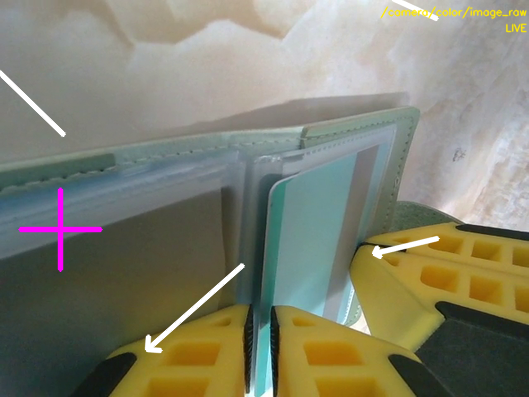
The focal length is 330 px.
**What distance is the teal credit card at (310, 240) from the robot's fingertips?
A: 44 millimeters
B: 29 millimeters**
B

